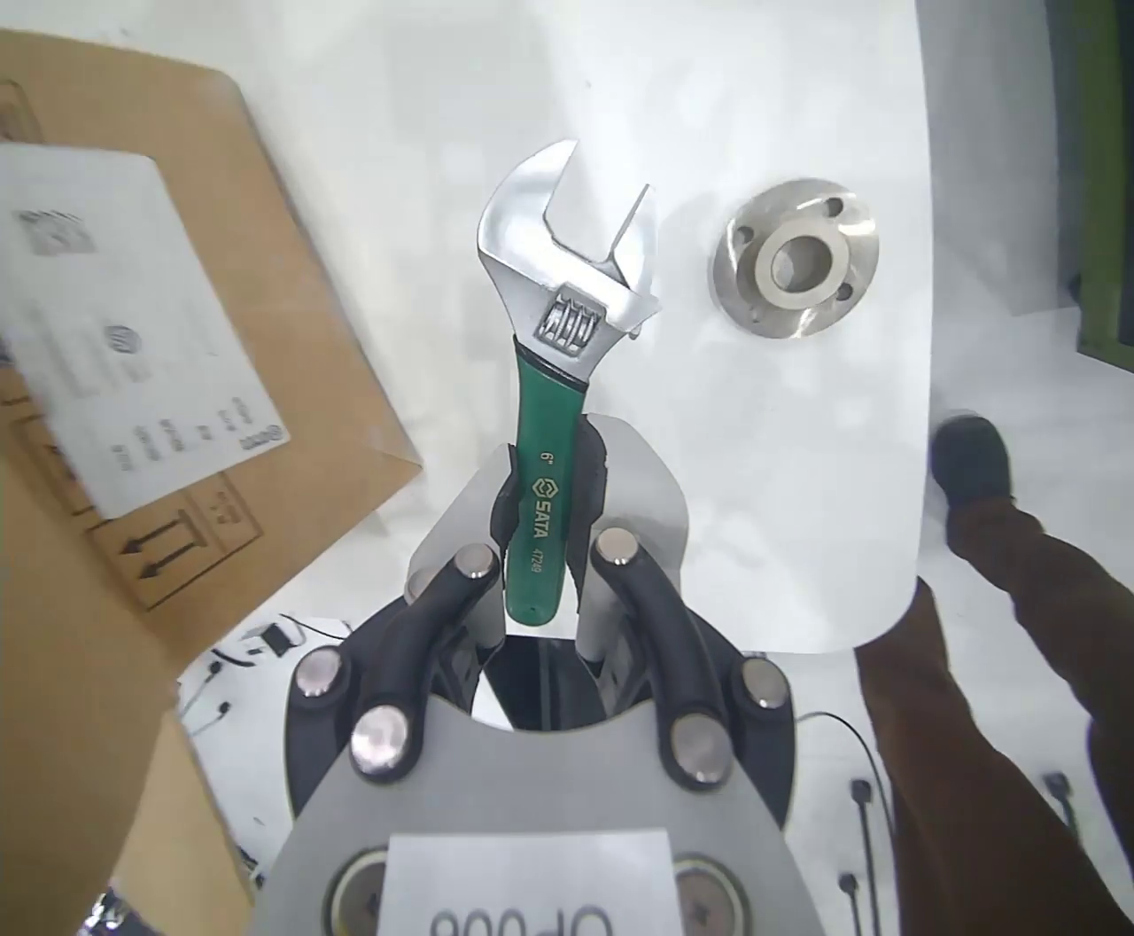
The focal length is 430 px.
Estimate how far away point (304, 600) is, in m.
0.38
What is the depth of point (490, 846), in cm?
4.7
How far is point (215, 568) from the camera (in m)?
0.15
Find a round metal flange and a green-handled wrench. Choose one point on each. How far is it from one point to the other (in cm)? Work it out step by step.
Round metal flange: at (797, 254), depth: about 14.3 cm
Green-handled wrench: at (569, 307), depth: about 10.4 cm
Offset in the image plane: about 8.8 cm
Depth offset = 14.3 - 10.4 = 3.9 cm
Total distance = sqrt(offset in the image plane^2 + depth offset^2) = sqrt(8.8^2 + 3.9^2) = 9.6 cm
